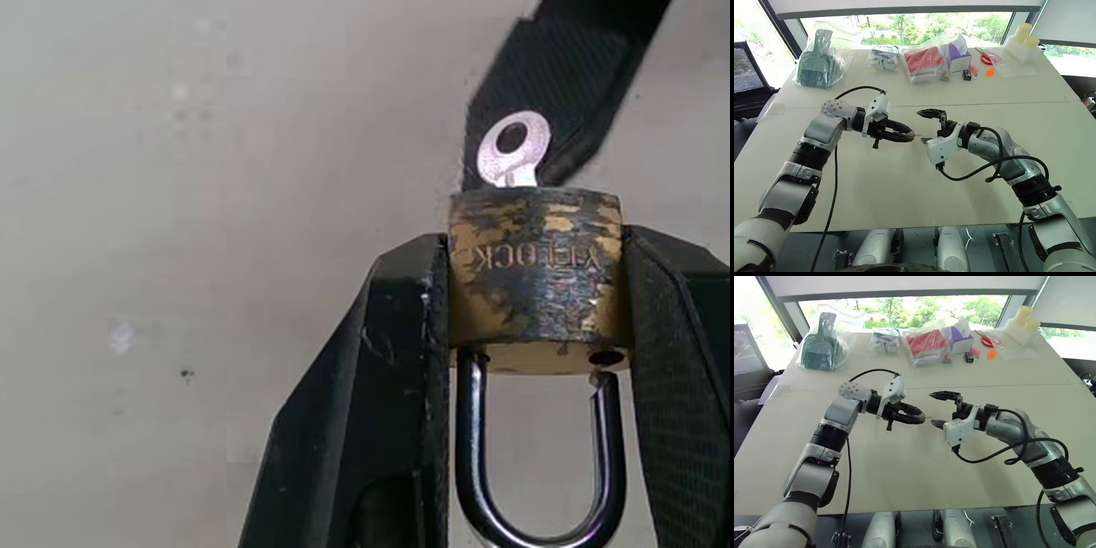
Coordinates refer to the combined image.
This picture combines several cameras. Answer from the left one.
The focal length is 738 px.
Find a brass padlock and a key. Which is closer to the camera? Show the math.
Brass padlock: pixel (537, 279), depth ≈ 9.0 cm
Key: pixel (515, 147), depth ≈ 11.7 cm
Comparison: 9.0 < 11.7
Closer: brass padlock
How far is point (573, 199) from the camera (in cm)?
9.5
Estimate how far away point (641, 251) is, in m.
0.091
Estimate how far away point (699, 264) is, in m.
0.082
